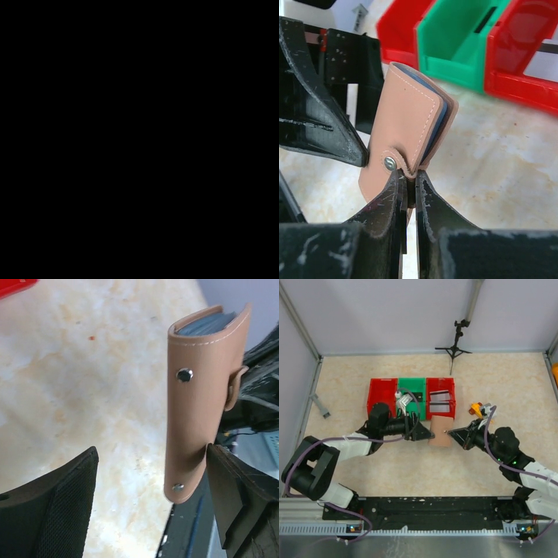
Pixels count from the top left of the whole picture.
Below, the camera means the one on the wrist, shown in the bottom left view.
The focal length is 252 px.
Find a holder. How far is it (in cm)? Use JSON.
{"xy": [201, 395], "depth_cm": 11.9}
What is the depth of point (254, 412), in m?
0.46
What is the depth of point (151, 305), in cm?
40.9
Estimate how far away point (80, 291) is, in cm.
28.6
